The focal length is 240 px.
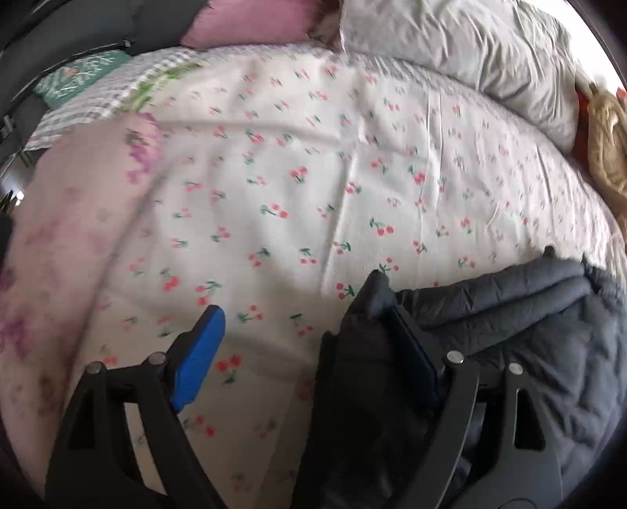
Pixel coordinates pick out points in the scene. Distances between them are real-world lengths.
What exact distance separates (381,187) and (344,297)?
0.09 meters

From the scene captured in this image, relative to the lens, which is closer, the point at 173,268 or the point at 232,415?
the point at 232,415

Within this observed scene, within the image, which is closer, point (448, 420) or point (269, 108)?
point (448, 420)

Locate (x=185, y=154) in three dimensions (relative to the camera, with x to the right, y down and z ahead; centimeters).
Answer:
(-10.6, -8.7, 18.5)

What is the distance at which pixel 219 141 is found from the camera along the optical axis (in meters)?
0.19

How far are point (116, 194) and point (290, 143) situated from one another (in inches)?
5.73

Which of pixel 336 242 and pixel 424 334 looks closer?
pixel 424 334

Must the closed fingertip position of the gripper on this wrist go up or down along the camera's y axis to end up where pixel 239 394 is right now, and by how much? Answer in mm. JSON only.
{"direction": "down", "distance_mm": 37}

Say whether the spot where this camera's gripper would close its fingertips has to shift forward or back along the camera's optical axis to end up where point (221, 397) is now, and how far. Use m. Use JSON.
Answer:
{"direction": "back", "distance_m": 0.031}

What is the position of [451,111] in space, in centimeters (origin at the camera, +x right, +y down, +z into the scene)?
(15.9, -15.0, 19.1)

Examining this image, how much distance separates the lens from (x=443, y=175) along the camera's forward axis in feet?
0.54

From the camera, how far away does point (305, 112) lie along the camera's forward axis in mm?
197

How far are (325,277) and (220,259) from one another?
2.47 inches

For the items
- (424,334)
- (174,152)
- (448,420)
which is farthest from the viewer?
(174,152)

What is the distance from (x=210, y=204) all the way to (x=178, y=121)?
0.12m

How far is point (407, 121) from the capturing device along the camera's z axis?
0.612 feet

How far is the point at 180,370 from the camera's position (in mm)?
64

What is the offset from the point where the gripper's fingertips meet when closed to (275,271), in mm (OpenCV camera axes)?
(-16, -23, 6)

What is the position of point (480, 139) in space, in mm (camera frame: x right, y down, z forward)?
(180, -114, 177)

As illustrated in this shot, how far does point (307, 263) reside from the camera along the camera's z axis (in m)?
0.14

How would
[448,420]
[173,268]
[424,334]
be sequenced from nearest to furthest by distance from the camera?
[448,420]
[424,334]
[173,268]

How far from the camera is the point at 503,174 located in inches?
6.46

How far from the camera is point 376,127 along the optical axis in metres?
0.19

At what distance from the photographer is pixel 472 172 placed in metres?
0.17

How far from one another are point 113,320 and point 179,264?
0.06 m

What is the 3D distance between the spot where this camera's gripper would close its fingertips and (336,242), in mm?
48

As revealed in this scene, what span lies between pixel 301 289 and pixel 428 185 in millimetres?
126
